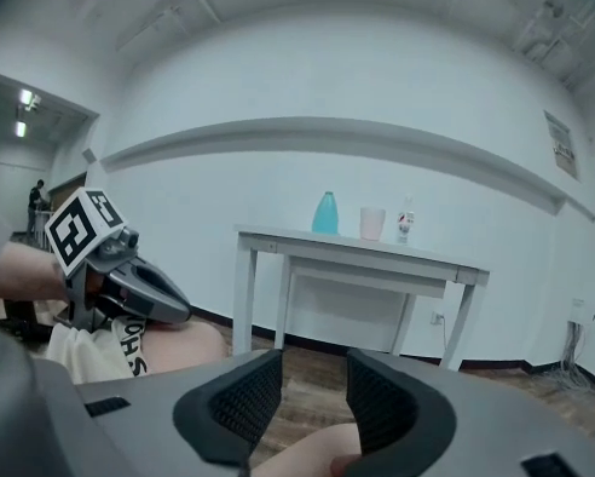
Is it the small bottle located at 406,225 or the blue bottle located at 324,214 that's farther from the camera? Answer in a sentence. Between the small bottle located at 406,225 and the blue bottle located at 324,214, the more distant from the lens is the small bottle.
does pixel 189,357 sit closer to the lens than the cup located at 373,222 does yes
Is it pixel 207,348 or pixel 439,143 that's farther from the camera? Answer in a sentence. Of pixel 207,348 and pixel 439,143, the one with the larger depth is pixel 439,143.
Please tell me the depth of pixel 302,302 as seen from the camera. Tell me briefly. The camera is separated from pixel 302,302 by 45.7 inches.
Camera-to-pixel 215,308 range? Tell me briefly. The camera sees pixel 215,308 at a depth of 53.5 inches.
Who's farther from the camera here, pixel 311,250 or pixel 293,380? Answer in a sentence. Looking at pixel 311,250 and pixel 293,380, the one further back is pixel 293,380.
